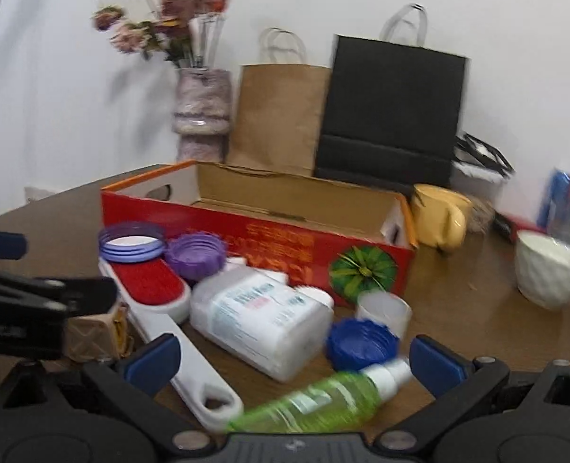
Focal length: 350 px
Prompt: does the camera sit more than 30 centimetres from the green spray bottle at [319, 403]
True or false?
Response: False

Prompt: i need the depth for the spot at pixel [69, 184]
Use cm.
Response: 106.9 centimetres

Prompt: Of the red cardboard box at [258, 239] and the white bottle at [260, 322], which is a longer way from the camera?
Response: The red cardboard box

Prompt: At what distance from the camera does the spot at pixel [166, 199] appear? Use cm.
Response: 49.0 centimetres

